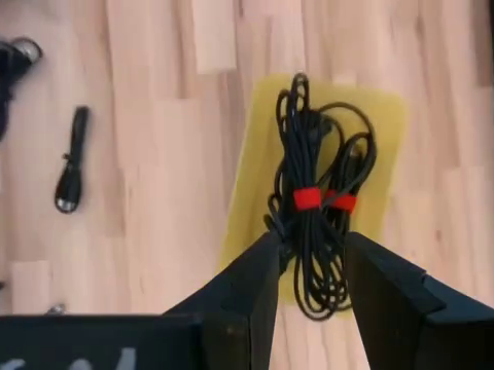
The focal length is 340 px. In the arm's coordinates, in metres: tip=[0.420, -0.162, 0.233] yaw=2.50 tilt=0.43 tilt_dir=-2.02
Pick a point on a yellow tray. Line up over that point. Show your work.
Yellow tray: at (384, 122)
Where the gripper would land: (312, 221)
Offset right in the picture ≈ 0.072 m
Offset up in the picture ≈ 0.097 m
Picture right, in the arm's axes = (cos(yaw), sin(yaw)) = (cos(2.50), sin(2.50)) = (-0.801, 0.598)
Picture up, in the arm's axes = (-sin(yaw), cos(yaw)) = (-0.598, -0.801)
Move = offset right · picture right + offset up · picture up = 0.072 · (-0.801, 0.598) + 0.097 · (-0.598, -0.801) = (-0.116, -0.035) m
Goal = tip + move = (0.420, -0.162) + (-0.116, -0.035) = (0.304, -0.197) m
Length of the move = √((-0.116)² + (-0.035)²) = 0.121 m
Lined up before moving (within 0.02 m)? 0.121 ≥ 0.02, so no
